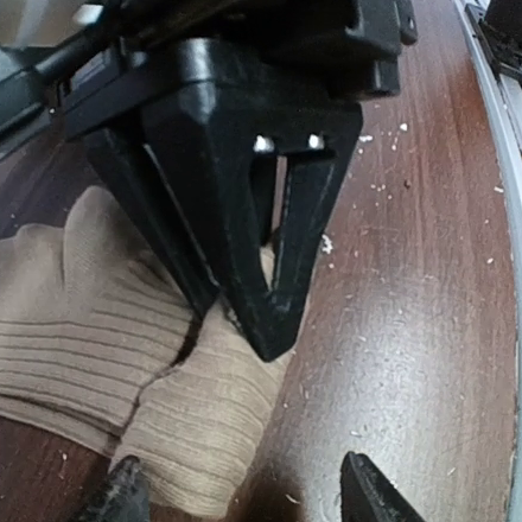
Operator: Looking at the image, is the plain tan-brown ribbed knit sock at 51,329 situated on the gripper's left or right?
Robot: left
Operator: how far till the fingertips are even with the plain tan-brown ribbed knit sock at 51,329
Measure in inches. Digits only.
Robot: 1.9
